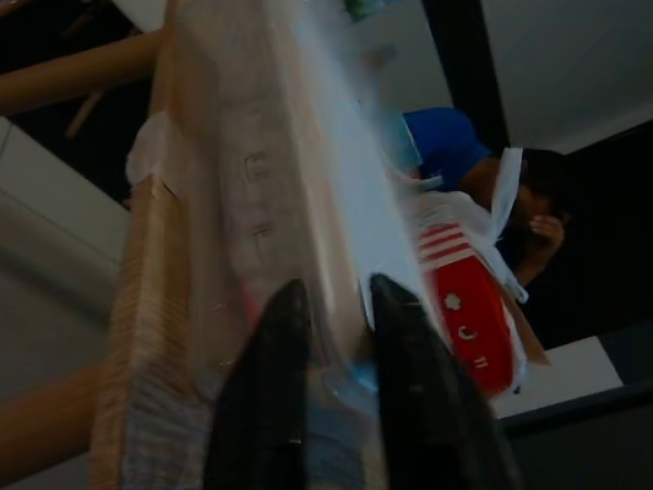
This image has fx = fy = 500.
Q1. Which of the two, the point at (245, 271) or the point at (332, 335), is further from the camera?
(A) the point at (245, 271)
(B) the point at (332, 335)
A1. A

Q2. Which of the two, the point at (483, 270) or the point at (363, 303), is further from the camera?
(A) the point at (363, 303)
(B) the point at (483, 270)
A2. B

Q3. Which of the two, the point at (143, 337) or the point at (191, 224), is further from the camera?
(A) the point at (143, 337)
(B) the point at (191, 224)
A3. B

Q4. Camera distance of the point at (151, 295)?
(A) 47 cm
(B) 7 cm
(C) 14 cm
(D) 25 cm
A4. C

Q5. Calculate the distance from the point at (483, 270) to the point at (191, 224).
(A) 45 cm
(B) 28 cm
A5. B

